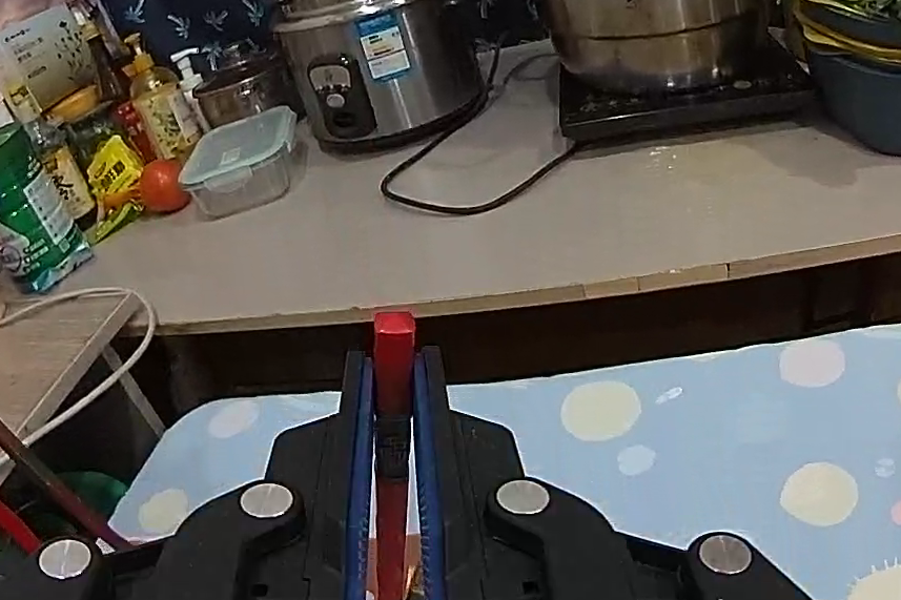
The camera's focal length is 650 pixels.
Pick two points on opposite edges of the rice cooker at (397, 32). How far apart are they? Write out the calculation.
Physical size: about 23.8 cm
Endpoints: (289, 64), (469, 12)
Size in the image = sqrt((469 - 289)^2 + (64 - 12)^2) = 187 px
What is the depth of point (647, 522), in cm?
32.2
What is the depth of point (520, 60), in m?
1.02
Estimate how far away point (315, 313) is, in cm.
56.7
